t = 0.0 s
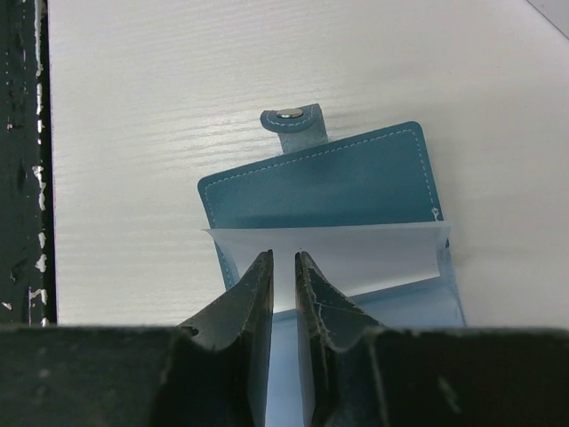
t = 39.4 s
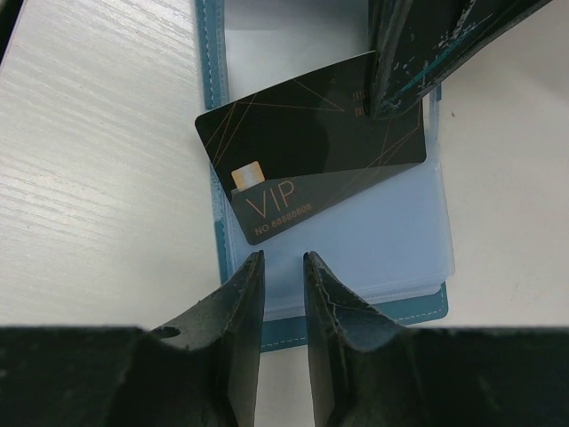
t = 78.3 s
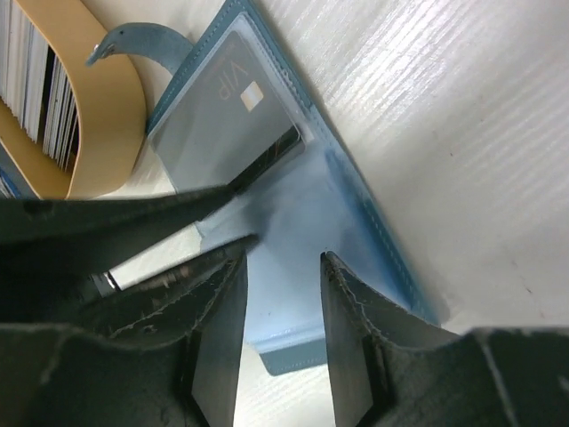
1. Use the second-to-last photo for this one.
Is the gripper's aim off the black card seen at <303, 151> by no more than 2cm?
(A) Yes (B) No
B
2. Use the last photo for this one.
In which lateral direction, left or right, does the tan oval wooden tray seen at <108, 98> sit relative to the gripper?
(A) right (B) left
B
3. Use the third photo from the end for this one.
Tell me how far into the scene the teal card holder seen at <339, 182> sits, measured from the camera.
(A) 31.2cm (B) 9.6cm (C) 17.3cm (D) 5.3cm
C
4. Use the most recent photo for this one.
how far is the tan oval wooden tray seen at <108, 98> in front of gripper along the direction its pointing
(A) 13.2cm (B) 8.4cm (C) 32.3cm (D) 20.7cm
B
